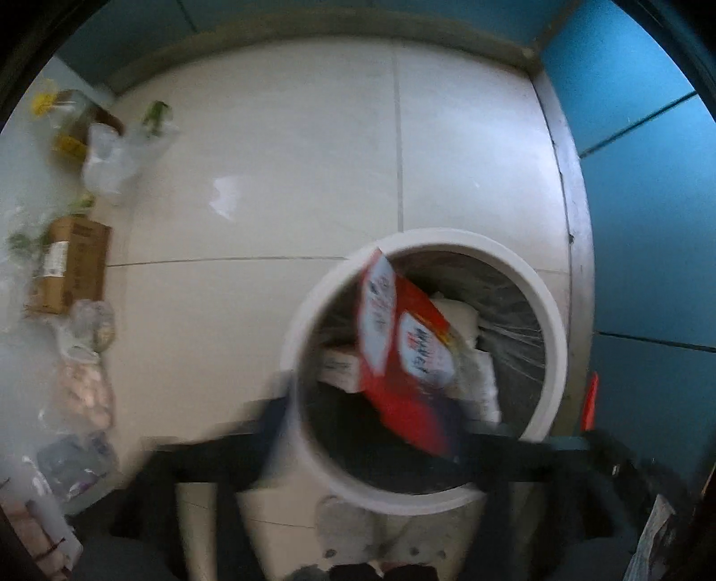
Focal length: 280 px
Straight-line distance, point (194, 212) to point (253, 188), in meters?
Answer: Roughly 0.12 meters in a straight line.
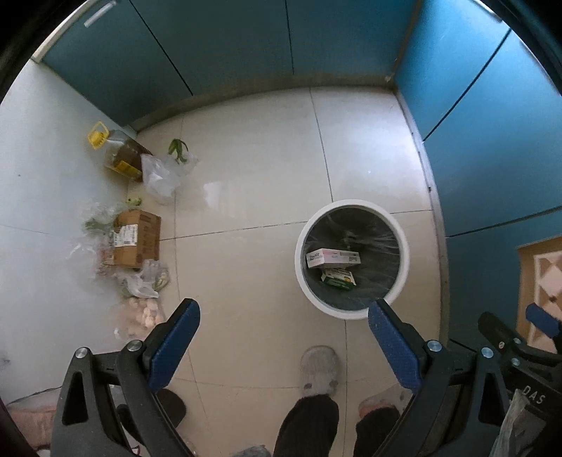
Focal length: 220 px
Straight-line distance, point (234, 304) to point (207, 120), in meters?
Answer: Roughly 0.73 meters in a straight line.
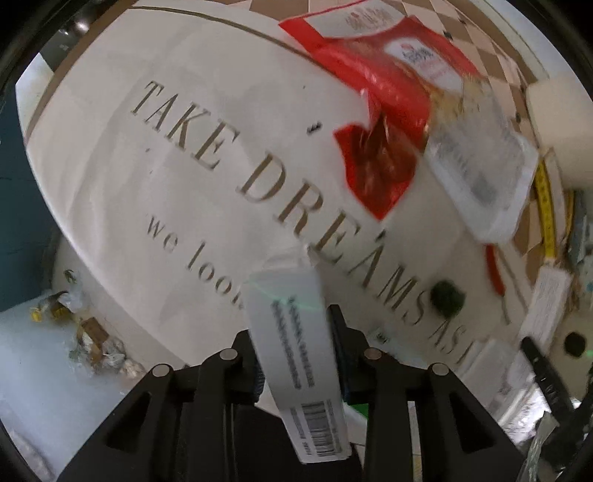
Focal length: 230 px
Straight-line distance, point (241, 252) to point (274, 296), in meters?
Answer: Roughly 0.06 meters in a straight line.
